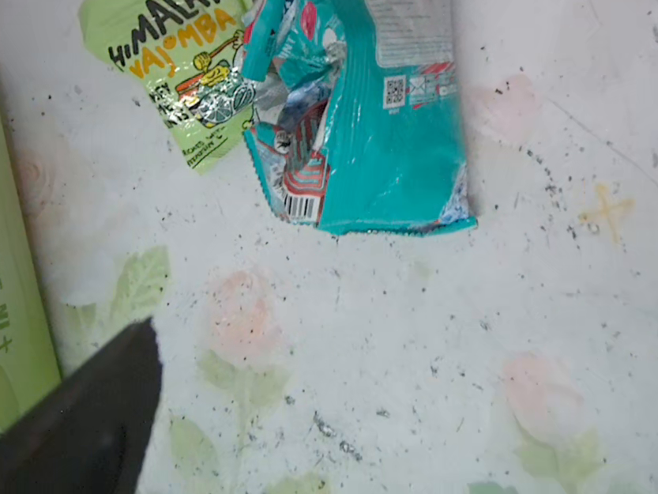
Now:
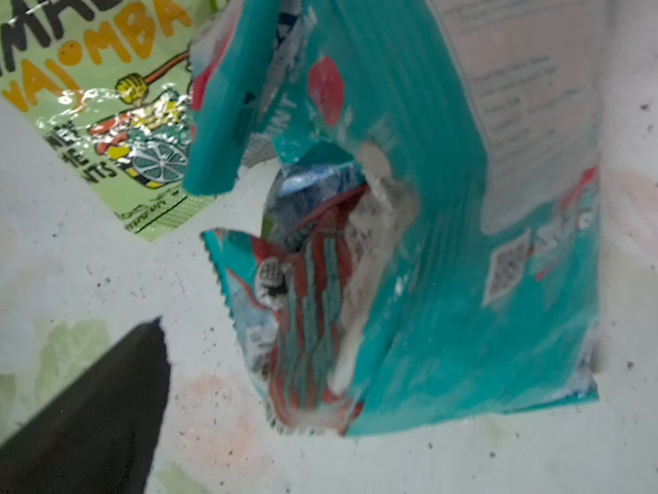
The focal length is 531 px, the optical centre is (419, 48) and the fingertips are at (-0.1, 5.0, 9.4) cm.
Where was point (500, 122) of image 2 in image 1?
[382, 15]
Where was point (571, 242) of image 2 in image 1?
[434, 97]
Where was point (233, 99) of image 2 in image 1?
[266, 31]
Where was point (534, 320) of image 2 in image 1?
[417, 134]
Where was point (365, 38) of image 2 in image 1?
out of view
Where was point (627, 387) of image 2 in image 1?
[496, 222]
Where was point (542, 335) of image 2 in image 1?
[424, 148]
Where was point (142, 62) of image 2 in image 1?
[209, 45]
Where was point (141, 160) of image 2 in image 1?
[204, 106]
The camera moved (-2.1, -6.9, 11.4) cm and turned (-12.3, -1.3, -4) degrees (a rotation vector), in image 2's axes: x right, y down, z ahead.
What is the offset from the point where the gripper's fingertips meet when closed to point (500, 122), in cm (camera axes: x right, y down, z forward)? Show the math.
Match in image 1: (382, 15)
Lens distortion: small
Corrected for the turn = (382, 15) rotated by (12.3, 1.3, 4) degrees = (400, -105)
Parallax in y = -105 - 122 = -227 px
Pixels from centre = -105 - 48 = -153 px
Depth = (focal length · move down - pixels from centre · move ahead) / parallax = (531 · (-6.9) - (-153) · 11.4) / (-227) = (-3663.9 - (-1744.2)) / (-227) = -1919.7 / (-227) = 8.5 cm
Right of the camera = (x - centre x) · depth / focal length = (500 - 419) · 8.5 / 531 = 1.3 cm
Down from the camera = (y - centre y) · depth / focal length = (122 - 48) · 8.5 / 531 = 1.2 cm
Offset = (right, down, depth) - fingertips = (1.3, 1.2, 8.5) - (-0.1, 5.0, 9.4) = (1.4, -3.8, -0.9) cm
Between the fingers? no
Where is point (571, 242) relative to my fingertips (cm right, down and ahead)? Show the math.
Match in image 1: (434, 97)
Lens distortion: small
Corrected for the turn = (434, 97) rotated by (12.3, 1.3, 4) degrees = (447, -16)
Parallax in y = -16 - 242 = -258 px
Pixels from centre = -16 - 48 = -64 px
Depth = (focal length · move down - pixels from centre · move ahead) / parallax = (531 · (-6.9) - (-64) · 11.4) / (-258) = (-3663.9 - (-729.6)) / (-258) = -2934.3 / (-258) = 11.4 cm
Right of the camera ≈ 3.3 cm
Down from the camera ≈ 3.9 cm
Offset = (right, down, depth) - fingertips = (3.3, 3.9, 11.4) - (-0.1, 5.0, 9.4) = (3.4, -1.1, 2.0) cm
Between the fingers? no
